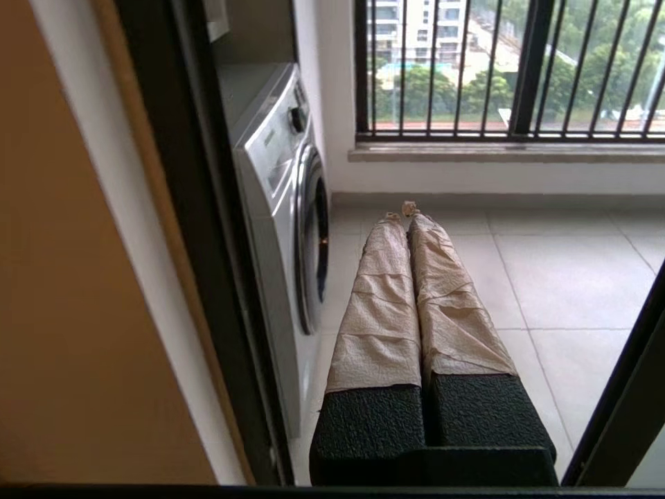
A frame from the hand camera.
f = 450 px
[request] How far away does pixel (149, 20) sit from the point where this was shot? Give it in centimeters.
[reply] around 32.6 centimeters
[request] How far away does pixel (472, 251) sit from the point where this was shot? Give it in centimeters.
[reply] around 205.1 centimeters
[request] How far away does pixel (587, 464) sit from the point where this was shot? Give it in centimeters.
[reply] around 68.4 centimeters
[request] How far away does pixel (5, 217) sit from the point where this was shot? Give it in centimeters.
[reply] around 33.3 centimeters
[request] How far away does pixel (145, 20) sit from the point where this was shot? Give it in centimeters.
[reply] around 32.6 centimeters
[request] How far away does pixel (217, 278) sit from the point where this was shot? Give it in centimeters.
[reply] around 47.3 centimeters
